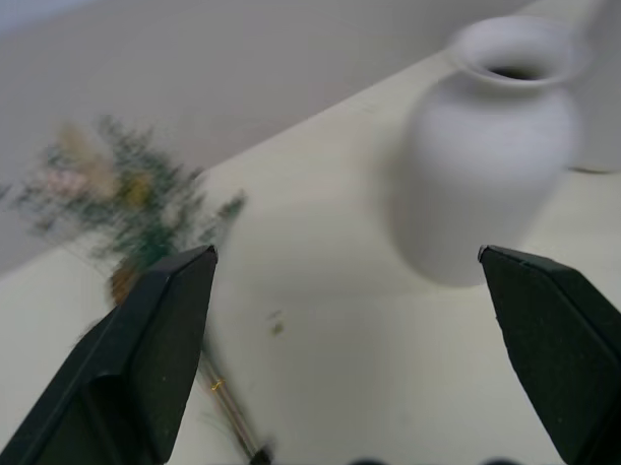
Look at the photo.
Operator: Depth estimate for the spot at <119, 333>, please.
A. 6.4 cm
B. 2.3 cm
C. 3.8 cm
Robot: A.
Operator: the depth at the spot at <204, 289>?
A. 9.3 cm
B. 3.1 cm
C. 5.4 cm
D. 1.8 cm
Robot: A.
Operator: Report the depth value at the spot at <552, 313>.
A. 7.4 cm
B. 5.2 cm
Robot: A.
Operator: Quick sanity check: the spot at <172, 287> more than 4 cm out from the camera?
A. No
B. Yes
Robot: B.
